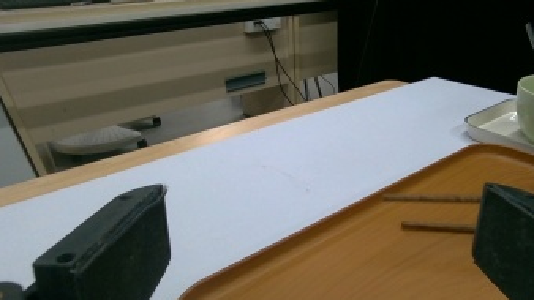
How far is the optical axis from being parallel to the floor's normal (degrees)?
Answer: 64
